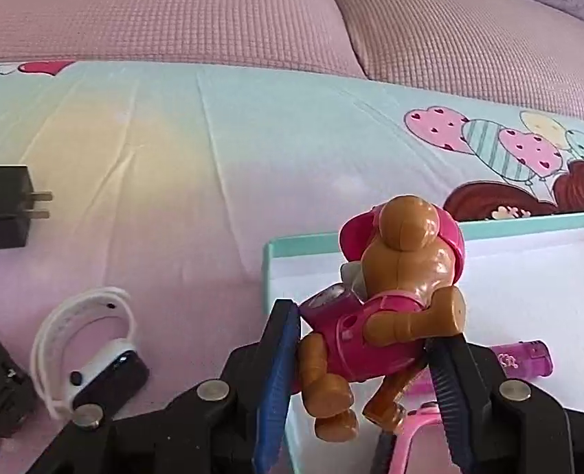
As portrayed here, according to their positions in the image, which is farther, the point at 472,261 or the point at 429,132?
the point at 429,132

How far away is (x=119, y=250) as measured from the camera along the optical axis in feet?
0.674

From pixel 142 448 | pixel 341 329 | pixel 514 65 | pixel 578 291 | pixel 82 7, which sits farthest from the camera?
pixel 514 65

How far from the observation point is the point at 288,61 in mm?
376

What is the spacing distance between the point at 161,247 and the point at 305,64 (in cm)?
25.4

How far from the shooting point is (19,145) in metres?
0.233

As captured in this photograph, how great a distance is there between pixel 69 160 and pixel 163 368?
0.142 metres

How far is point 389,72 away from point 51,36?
35.6cm

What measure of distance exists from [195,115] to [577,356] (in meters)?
0.282

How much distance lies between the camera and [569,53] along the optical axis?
19.29 inches

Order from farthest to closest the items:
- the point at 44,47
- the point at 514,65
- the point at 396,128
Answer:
the point at 514,65 > the point at 44,47 > the point at 396,128

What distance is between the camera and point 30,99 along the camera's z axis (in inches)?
10.30

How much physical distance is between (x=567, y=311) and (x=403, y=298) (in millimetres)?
166

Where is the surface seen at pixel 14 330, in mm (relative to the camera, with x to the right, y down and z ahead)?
(-136, 47, 169)

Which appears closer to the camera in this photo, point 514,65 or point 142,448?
point 142,448

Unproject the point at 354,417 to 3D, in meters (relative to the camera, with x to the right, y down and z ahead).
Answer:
(0.016, 0.051, 0.111)

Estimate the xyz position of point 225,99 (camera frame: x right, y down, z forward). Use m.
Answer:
(-0.049, -0.096, 0.288)

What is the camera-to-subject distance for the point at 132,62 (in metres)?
0.311

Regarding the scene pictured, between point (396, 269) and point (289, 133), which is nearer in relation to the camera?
point (396, 269)

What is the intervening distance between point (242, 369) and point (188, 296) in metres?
0.113

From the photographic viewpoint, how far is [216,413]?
77 millimetres

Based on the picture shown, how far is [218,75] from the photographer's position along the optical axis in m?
0.308

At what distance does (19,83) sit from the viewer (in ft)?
0.894
